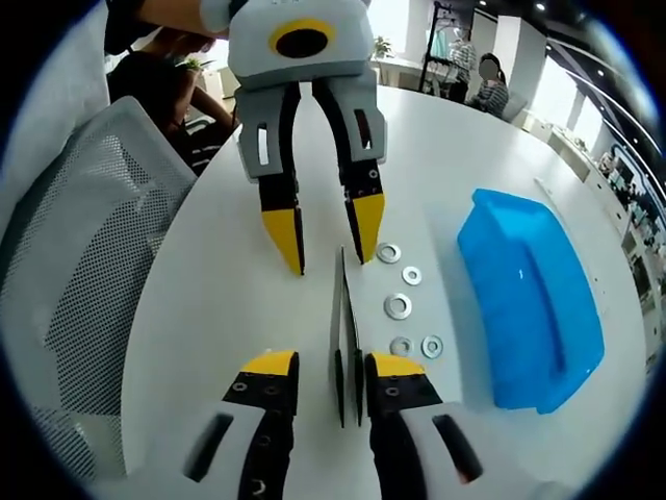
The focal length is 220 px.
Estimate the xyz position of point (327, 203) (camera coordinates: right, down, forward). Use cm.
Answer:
(-0.6, -4.6, 19.4)

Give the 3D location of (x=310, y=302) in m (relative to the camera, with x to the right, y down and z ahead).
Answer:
(-0.015, 0.031, 0.141)

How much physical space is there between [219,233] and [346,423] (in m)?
0.172

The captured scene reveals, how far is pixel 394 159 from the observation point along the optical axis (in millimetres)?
246

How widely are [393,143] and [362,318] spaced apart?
25.1 centimetres

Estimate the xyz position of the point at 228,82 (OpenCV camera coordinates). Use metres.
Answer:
(-1.844, -3.004, 2.619)

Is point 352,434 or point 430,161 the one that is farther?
point 430,161

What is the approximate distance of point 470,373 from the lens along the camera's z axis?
11.1 centimetres

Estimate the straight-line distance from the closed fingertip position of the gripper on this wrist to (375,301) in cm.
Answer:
4.2

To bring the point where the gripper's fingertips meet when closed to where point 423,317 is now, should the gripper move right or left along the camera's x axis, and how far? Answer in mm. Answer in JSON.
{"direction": "right", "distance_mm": 56}

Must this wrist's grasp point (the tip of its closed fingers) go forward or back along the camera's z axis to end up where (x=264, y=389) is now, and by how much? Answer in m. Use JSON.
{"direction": "back", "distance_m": 0.051}

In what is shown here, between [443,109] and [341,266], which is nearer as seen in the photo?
[341,266]

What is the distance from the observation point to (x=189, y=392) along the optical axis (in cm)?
9.8

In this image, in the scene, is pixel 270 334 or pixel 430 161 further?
pixel 430 161

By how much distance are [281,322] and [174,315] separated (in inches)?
3.35

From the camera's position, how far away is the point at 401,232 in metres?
0.178

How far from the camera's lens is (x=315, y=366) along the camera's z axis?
11.7 centimetres

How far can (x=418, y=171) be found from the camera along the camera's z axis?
23.5 cm

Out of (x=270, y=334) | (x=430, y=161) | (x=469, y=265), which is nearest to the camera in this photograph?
(x=270, y=334)

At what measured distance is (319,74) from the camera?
91 millimetres

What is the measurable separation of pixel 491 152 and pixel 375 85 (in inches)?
13.93

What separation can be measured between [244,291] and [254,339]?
0.116 feet

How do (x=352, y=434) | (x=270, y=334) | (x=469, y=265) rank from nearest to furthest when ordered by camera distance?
1. (x=352, y=434)
2. (x=270, y=334)
3. (x=469, y=265)

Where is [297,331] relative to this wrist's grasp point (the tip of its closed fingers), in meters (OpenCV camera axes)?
(-0.027, -0.014, 0.004)

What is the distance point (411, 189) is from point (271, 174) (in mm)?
153

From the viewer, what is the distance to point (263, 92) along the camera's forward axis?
0.100 meters

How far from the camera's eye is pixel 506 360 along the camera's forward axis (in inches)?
3.86
